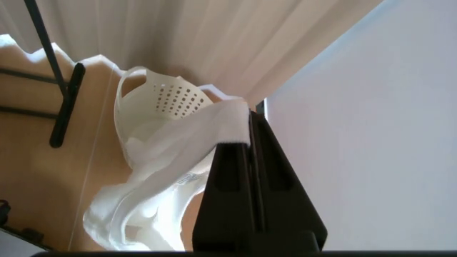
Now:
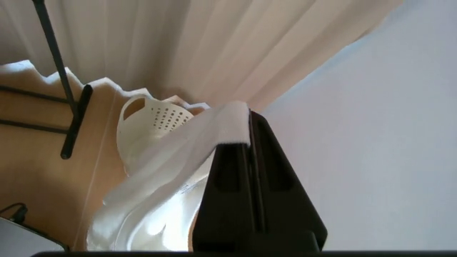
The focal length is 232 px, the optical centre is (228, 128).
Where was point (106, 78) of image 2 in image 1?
[100, 55]
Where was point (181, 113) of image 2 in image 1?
[188, 91]
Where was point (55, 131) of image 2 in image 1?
[42, 116]
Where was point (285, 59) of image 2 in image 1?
[312, 21]
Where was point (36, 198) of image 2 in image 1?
[21, 194]
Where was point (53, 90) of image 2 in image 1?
[38, 68]
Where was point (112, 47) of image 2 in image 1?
[106, 13]
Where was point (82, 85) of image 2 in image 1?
[73, 63]
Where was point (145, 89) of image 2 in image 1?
[145, 69]
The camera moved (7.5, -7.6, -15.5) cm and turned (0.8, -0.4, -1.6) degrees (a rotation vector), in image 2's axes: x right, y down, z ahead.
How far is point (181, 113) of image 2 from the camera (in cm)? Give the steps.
In image 1: (188, 91)
Lens distortion: small
Without the rotation = (188, 91) rotated by (-0.8, 0.4, 1.6) degrees = (191, 93)
Shift in y = 93 − 113 = -20 px
Pixels from centre = 93 − 128 = -35 px
Depth = (focal length × move down − pixels from centre × move ahead) / shift = (232 × (-7.6) − (-35) × (-15.5)) / (-20) = (-1763.2 − 542.5) / (-20) = -2305.7 / (-20) = 115.3 cm
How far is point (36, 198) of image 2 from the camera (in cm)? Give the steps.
In image 1: (21, 194)
Lens distortion: too large to triangulate
Estimated depth ≈ 100.9 cm
